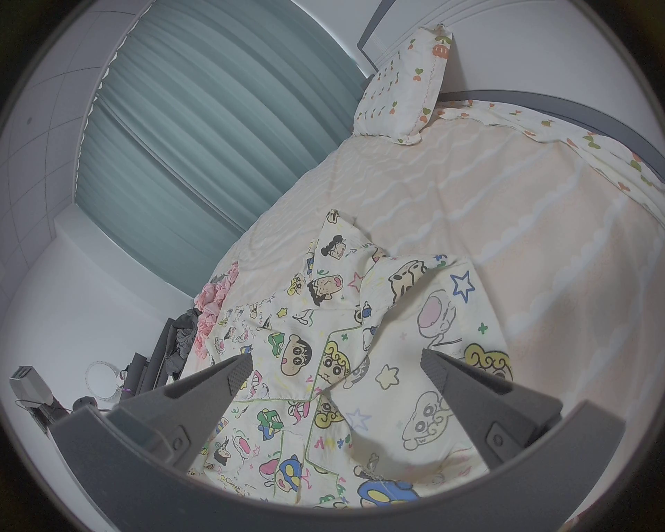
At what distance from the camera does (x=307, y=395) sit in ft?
0.612

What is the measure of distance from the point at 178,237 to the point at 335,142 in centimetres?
191.7

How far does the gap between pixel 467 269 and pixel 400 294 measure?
65 millimetres

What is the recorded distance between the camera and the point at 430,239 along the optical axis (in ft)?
0.674

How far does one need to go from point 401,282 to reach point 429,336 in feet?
0.180

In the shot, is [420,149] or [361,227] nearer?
[361,227]

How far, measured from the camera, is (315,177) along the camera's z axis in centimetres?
86.9

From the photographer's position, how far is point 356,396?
153 millimetres

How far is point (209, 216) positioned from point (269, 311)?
1.694m

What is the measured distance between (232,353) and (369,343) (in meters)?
0.348

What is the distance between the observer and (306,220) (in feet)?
1.768

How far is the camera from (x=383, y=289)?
173 millimetres

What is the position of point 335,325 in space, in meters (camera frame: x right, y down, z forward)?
(0.004, 0.072, 0.213)

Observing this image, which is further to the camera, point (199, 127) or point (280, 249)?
point (199, 127)

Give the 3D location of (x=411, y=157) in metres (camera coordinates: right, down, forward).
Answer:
(0.188, -0.257, 0.364)

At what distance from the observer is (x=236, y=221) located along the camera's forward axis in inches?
62.88

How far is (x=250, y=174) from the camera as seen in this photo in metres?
1.318

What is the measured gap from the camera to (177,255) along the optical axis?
1.793 m

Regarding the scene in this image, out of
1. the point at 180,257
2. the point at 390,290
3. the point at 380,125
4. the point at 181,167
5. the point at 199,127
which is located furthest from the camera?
the point at 180,257

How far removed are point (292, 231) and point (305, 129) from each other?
1093 millimetres

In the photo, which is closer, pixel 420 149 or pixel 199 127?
pixel 420 149

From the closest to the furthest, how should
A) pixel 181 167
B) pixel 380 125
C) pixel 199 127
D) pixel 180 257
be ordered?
1. pixel 380 125
2. pixel 199 127
3. pixel 181 167
4. pixel 180 257

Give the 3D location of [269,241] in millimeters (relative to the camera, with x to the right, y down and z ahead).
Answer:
(-246, -99, 684)
